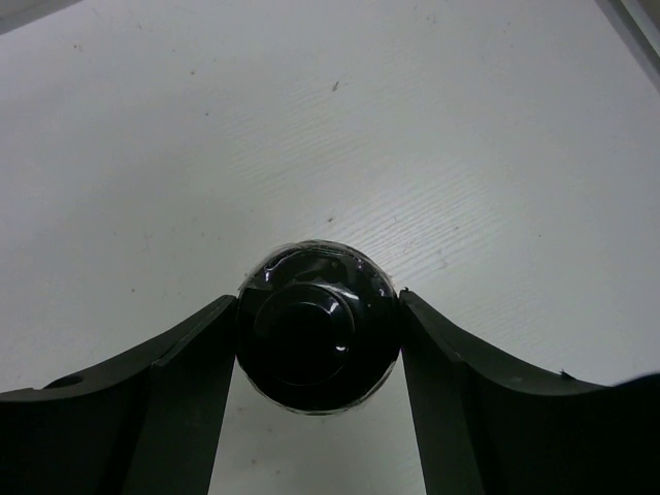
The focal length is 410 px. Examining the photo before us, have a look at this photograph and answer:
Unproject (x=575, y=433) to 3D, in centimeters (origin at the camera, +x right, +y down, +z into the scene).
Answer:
(2.8, 2.1, 4.7)

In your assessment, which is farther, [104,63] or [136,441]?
[104,63]

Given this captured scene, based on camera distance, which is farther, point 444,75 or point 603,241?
point 444,75

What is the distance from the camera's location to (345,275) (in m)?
0.127

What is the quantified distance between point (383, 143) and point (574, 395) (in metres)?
0.233

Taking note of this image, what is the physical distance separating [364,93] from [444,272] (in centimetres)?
12.7

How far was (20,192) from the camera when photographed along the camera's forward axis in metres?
0.257

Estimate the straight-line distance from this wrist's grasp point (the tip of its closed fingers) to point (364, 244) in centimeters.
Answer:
10.4

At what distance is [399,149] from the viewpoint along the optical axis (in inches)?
10.16

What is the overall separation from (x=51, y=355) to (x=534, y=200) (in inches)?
12.14

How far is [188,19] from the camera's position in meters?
0.276

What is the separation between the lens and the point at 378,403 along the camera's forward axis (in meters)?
0.232

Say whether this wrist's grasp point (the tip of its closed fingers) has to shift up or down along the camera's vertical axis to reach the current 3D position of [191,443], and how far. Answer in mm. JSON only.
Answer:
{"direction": "down", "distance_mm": 28}

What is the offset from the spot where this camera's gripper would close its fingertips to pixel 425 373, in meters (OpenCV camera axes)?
(0.030, 0.014, -0.041)

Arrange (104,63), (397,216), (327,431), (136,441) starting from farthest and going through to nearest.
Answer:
(104,63) > (397,216) > (327,431) > (136,441)

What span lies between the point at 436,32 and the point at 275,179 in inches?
5.86

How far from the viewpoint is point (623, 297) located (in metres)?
0.240

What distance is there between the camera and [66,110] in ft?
0.872

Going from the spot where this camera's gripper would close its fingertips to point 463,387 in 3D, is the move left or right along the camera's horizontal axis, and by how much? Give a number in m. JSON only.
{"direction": "right", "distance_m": 0.030}

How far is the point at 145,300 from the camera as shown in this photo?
0.244 meters

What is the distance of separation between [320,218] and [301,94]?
0.278 feet

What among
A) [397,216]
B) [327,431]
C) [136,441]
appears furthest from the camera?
[397,216]

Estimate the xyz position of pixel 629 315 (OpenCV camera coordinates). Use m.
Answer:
(0.177, 0.038, 0.238)

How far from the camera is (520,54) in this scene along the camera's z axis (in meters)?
0.268

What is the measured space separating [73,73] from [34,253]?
0.404ft

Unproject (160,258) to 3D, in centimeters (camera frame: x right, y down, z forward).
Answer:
(-10.5, 0.4, 24.8)

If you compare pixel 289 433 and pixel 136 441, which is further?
pixel 289 433
